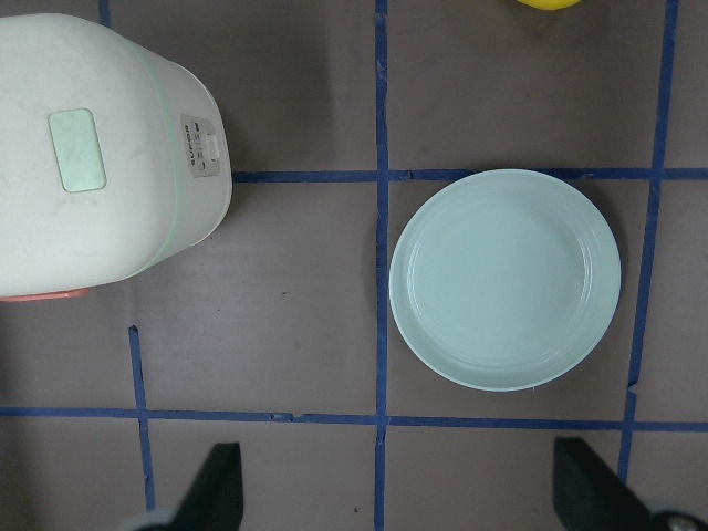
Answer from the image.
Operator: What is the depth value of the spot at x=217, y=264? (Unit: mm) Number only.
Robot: 492
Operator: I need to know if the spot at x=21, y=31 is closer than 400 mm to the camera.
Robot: Yes.
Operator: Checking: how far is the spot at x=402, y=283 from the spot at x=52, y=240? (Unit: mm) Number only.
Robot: 276
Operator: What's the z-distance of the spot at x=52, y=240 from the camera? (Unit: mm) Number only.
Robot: 302
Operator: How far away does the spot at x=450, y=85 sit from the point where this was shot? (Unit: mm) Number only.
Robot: 444
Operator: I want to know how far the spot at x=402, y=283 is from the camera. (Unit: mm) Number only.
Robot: 465
